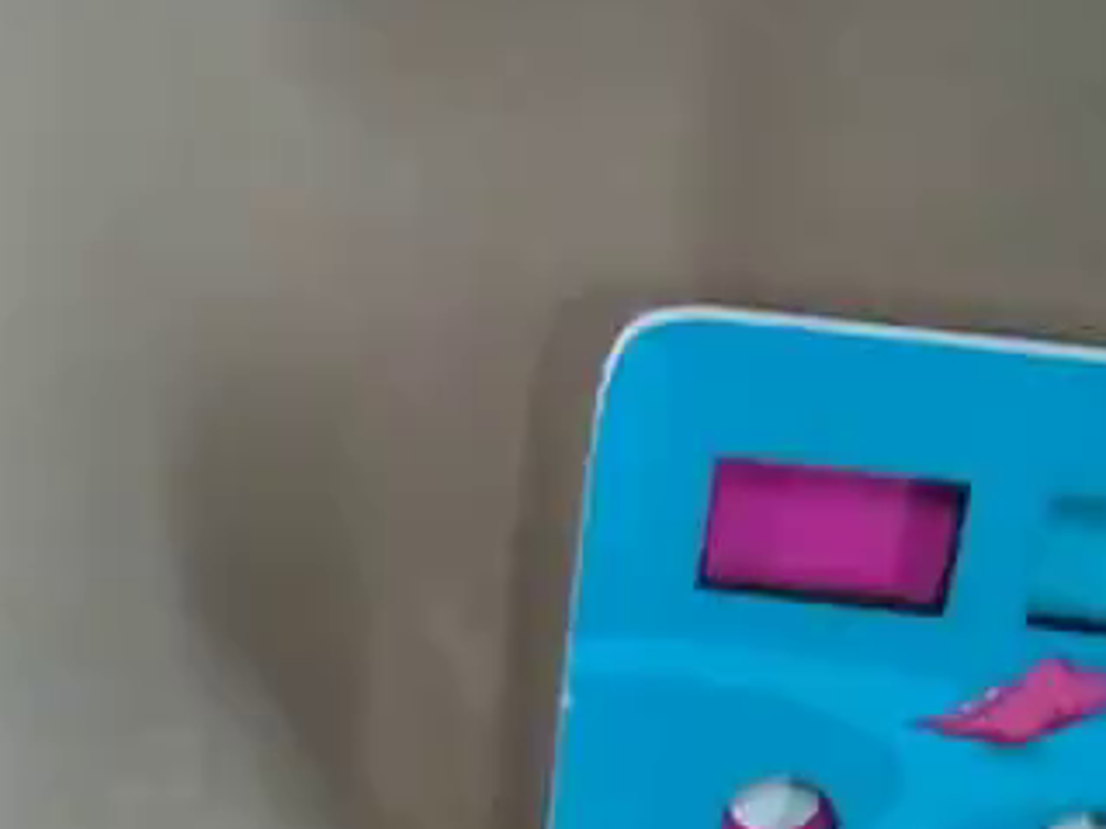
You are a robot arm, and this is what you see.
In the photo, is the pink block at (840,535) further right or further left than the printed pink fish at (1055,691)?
left
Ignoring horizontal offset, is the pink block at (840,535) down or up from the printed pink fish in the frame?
up
